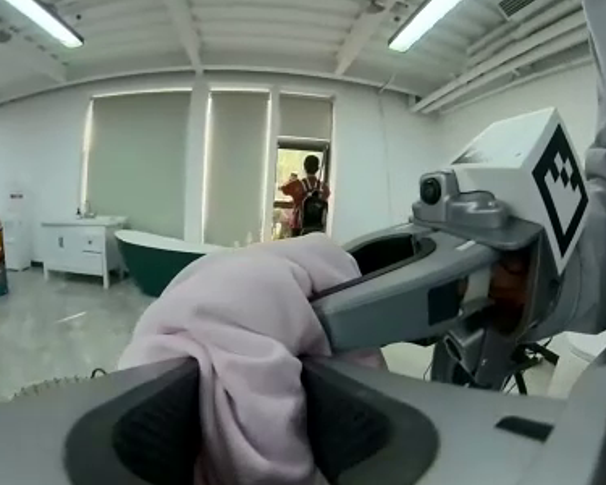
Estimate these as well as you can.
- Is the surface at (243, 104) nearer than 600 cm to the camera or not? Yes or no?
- Yes.
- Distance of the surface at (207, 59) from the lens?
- 235 cm.
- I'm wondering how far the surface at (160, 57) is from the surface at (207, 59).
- 61 cm.
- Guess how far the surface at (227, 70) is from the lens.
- 266 cm.
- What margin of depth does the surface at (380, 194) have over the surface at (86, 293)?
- 133 cm.
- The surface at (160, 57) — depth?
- 222 cm.
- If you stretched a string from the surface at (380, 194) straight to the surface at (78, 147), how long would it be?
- 426 cm.
